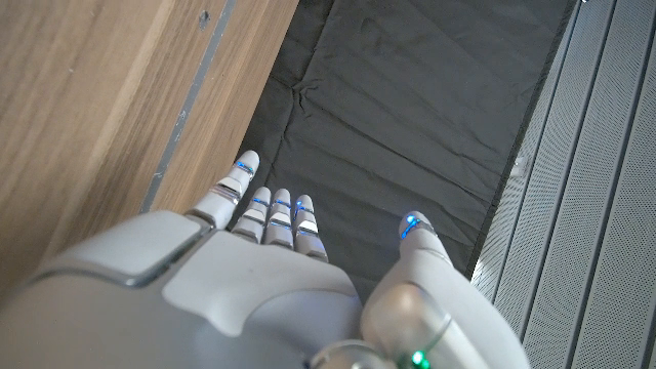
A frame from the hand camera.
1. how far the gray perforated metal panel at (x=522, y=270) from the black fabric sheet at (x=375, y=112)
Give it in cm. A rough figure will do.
134 centimetres
